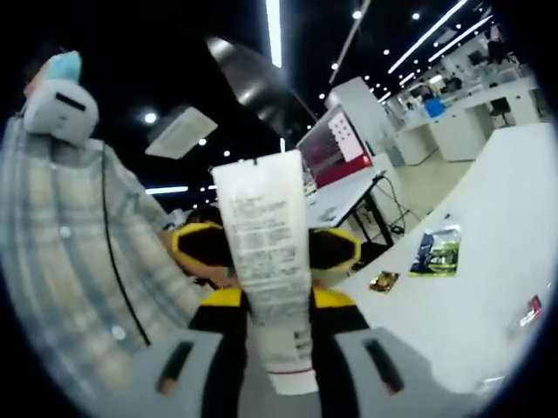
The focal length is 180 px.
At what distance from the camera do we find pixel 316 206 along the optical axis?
24.20 inches

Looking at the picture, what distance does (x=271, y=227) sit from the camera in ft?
0.312

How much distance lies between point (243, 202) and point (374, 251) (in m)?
1.731

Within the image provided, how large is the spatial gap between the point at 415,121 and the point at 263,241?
351.5cm

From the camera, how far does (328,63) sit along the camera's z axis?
277.9 centimetres

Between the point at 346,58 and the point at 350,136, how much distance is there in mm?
4026

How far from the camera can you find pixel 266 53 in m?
1.864

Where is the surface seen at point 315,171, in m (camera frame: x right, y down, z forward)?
(0.149, -0.152, 0.739)

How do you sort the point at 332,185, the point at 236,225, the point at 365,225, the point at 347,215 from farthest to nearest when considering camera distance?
1. the point at 365,225
2. the point at 332,185
3. the point at 347,215
4. the point at 236,225

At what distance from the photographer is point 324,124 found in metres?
0.570

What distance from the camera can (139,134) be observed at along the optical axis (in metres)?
1.913

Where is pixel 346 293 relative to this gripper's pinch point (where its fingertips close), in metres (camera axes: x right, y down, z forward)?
(0.153, 0.153, 0.262)

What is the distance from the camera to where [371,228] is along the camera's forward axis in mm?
1840

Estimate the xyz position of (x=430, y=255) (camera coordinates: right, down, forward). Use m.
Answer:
(0.330, 0.105, 0.288)

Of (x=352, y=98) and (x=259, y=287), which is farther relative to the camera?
(x=352, y=98)

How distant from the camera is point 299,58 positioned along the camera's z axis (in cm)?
239.0

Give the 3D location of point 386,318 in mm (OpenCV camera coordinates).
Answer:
(195, 201, 244)

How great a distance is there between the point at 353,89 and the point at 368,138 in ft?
4.511

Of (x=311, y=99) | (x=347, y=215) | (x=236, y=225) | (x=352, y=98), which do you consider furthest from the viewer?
(x=311, y=99)

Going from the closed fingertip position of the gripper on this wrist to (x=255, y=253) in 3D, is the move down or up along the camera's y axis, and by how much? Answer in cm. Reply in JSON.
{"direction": "up", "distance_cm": 3.0}

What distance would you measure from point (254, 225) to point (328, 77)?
462.0 cm

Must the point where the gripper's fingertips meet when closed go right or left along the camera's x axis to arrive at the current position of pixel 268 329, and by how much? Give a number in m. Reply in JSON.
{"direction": "left", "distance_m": 0.018}

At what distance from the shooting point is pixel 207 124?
2430 mm

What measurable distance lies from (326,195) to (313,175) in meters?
0.173

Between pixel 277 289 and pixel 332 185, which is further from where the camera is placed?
pixel 332 185

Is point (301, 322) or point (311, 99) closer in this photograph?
point (301, 322)

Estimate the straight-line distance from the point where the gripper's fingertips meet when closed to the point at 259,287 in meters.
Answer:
0.037
